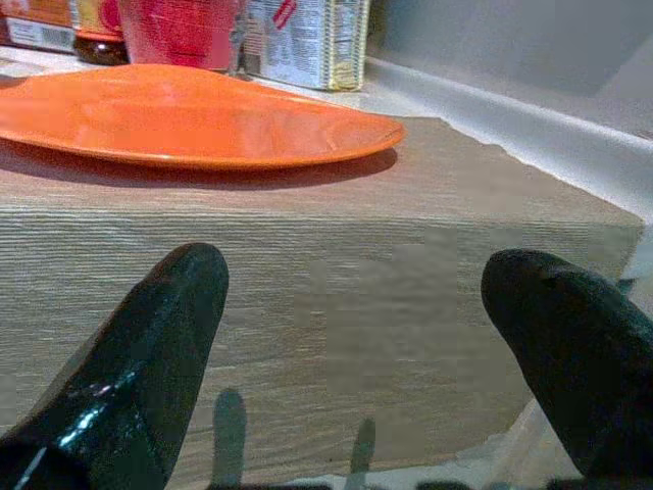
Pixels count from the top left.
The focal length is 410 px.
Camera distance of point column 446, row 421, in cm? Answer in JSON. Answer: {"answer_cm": 27.6}
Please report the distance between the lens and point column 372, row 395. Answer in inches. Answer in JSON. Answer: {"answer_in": 9.5}
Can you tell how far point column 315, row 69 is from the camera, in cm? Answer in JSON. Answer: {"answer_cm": 47.6}
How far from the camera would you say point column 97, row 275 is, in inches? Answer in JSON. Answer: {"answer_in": 6.0}
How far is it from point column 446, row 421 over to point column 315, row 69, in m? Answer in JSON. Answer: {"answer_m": 0.386}
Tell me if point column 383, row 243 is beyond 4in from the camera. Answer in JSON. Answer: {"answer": true}
